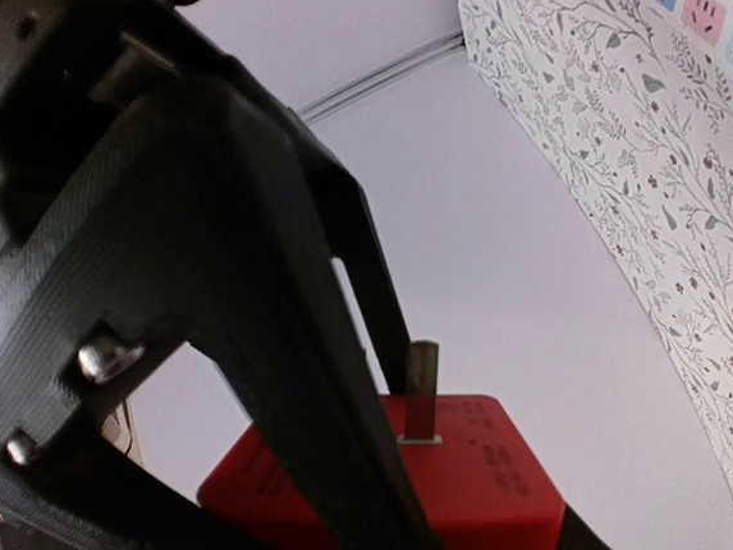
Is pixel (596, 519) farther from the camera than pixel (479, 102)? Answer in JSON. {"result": false}
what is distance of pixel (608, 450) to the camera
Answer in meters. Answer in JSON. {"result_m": 0.530}
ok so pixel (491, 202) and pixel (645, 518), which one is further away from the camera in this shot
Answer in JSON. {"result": "pixel (491, 202)"}
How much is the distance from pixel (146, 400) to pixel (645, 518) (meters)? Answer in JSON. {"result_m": 0.903}
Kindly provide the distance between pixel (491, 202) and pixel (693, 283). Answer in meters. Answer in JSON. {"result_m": 0.373}
